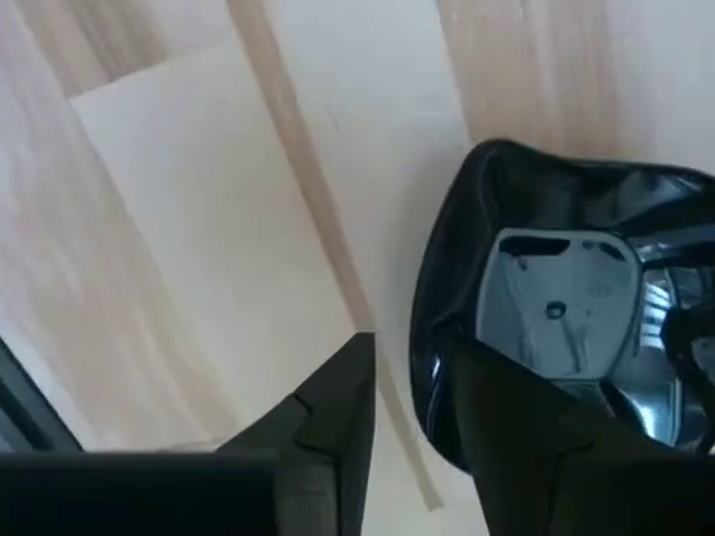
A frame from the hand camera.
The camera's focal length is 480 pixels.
<question>How far away does the surface at column 279, row 335 sit from the point where this was shot? (Unit: centimetres) Leave out the unit.</question>
<answer>14.0</answer>
<question>Is the distance from the camera to the surface at column 449, row 246 greater than the distance to the surface at column 560, row 486?</question>
<answer>Yes.</answer>
<question>Say which is nearer to the lens: the surface at column 486, row 137 or the surface at column 51, row 460.</question>
<answer>surface at column 51, row 460</answer>
<question>How far is the surface at column 560, row 486 to the surface at column 486, row 137? (Unit: centimetres) Leave out the unit.</question>
<answer>8.2</answer>
<question>How much distance separates the camera from the surface at column 468, row 297? (Unit: centimetres) Leave out the unit.</question>
<answer>9.9</answer>
<question>Estimate the true distance between the surface at column 449, row 246 and the surface at column 468, row 297. (Unit: centimetres) Leave out the unit.</question>
<answer>1.1</answer>
